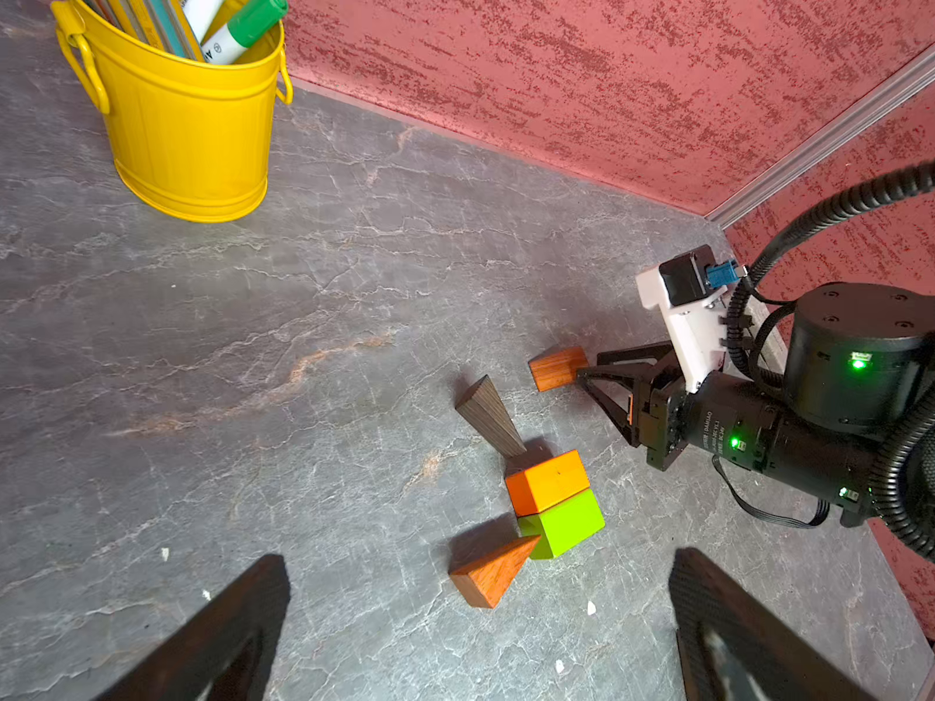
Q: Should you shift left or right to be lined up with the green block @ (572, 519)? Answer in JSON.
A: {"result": "right"}
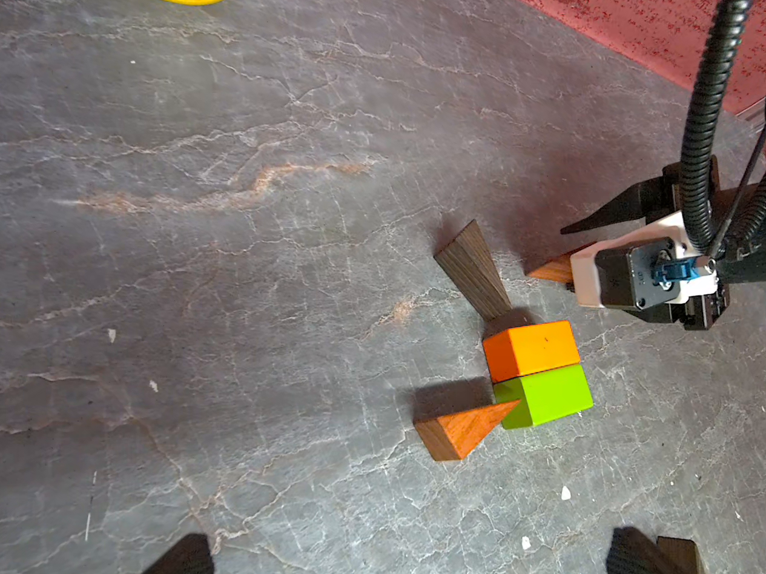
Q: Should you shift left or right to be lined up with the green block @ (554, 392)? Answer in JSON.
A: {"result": "right"}
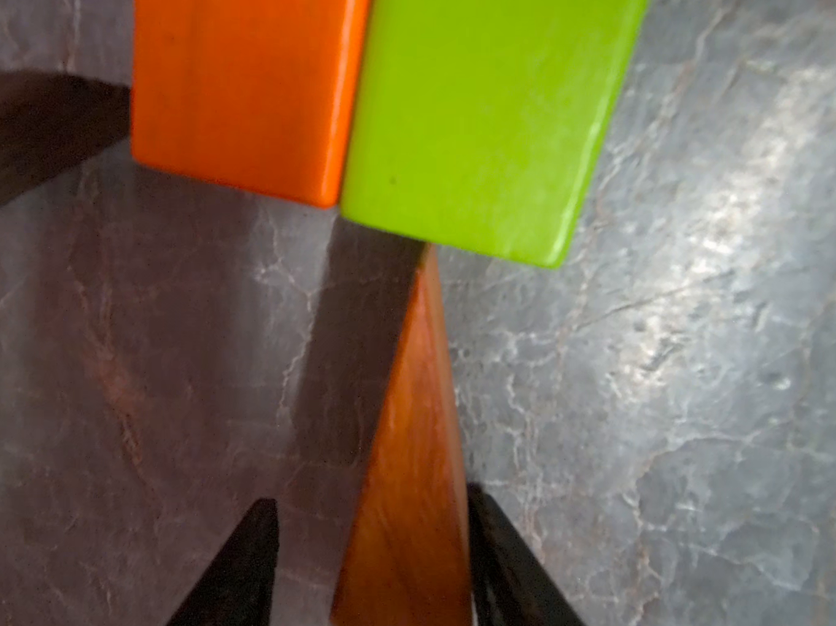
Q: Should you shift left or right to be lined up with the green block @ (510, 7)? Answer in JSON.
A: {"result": "right"}
